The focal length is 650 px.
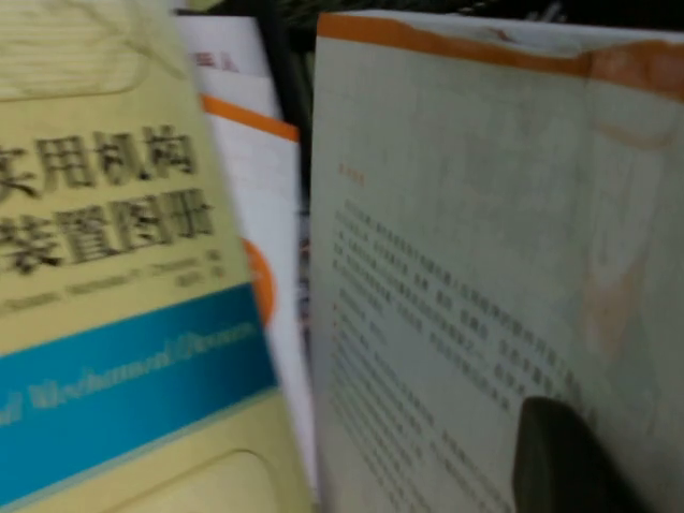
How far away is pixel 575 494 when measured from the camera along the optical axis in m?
0.082

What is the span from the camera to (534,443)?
101 millimetres

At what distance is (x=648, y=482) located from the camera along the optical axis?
0.096 metres

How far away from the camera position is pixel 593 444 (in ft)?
0.314

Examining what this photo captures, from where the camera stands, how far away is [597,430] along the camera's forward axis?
105mm

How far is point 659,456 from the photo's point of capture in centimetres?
9.4

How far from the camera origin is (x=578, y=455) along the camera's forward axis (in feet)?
0.299

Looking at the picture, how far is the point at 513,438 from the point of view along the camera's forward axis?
0.123 m

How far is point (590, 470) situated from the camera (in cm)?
8.7
